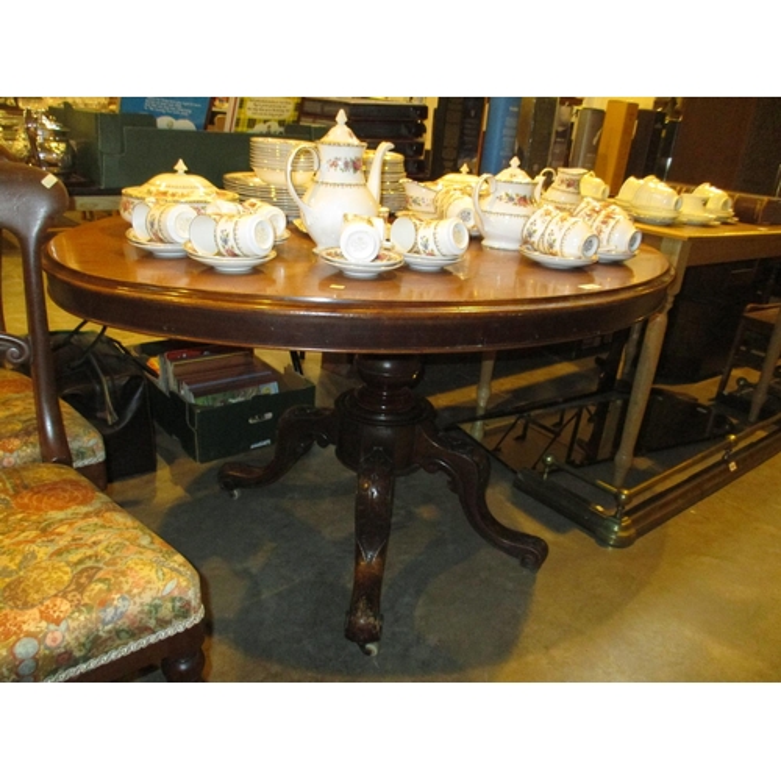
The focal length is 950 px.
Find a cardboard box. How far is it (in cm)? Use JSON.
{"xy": [156, 147], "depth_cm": 252.7}
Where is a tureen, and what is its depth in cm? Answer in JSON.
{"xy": [174, 191], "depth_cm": 193.2}
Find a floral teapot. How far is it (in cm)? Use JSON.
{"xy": [338, 183], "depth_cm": 184.3}
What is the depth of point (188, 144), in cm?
261.2
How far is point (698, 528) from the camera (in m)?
2.637
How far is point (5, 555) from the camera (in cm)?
153.8
